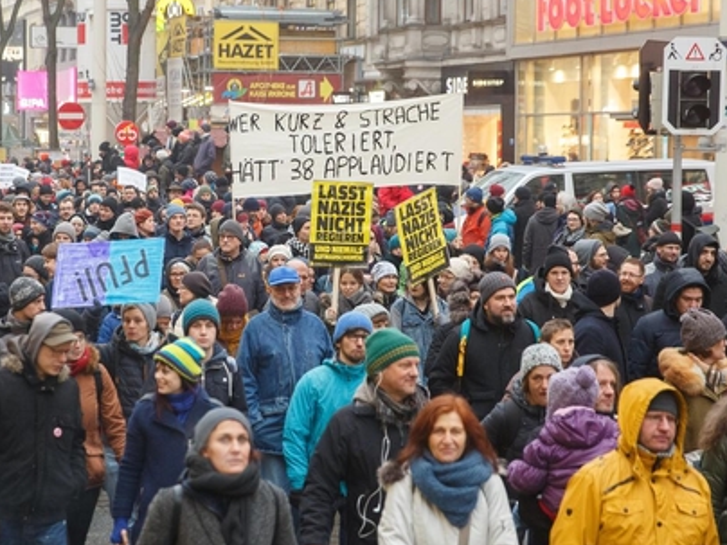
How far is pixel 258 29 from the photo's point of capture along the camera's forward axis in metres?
42.6

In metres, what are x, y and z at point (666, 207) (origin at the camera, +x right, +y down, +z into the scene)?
(3.32, -0.71, 18.89)

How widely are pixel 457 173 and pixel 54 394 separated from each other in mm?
6967

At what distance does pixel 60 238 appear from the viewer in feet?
48.7

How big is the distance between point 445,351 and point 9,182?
68.6 feet

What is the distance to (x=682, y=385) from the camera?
7849 millimetres

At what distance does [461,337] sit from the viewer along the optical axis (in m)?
9.17

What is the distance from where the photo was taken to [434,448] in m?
5.86

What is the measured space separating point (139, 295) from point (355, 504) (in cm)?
368

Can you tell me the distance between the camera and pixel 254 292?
531 inches

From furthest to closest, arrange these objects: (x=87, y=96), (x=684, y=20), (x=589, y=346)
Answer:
(x=87, y=96), (x=684, y=20), (x=589, y=346)

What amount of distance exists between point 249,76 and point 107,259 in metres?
32.2

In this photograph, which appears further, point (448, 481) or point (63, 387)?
point (63, 387)

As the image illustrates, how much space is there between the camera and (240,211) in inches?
696

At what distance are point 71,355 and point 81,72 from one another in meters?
62.4

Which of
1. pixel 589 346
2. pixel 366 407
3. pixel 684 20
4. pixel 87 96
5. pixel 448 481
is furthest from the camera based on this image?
pixel 87 96

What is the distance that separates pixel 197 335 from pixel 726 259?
5861 millimetres

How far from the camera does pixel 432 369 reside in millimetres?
9287

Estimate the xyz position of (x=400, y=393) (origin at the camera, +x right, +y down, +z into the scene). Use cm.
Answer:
(15, 48, 686)

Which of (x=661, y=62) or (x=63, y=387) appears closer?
(x=63, y=387)

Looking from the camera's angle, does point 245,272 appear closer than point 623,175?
Yes

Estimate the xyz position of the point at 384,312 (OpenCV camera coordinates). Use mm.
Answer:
(119, 229, 9902)

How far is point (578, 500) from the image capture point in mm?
5872
